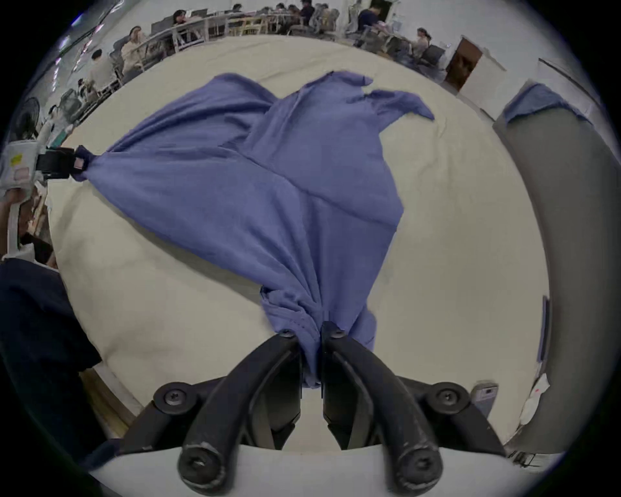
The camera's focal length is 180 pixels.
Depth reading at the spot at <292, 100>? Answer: About 8.4 inches.
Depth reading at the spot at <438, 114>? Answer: About 13.0 inches.
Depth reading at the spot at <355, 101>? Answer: About 7.3 inches.
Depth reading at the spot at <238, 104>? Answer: About 7.8 inches.
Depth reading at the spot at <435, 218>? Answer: About 8.0 inches.
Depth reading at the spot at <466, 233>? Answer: About 7.7 inches.
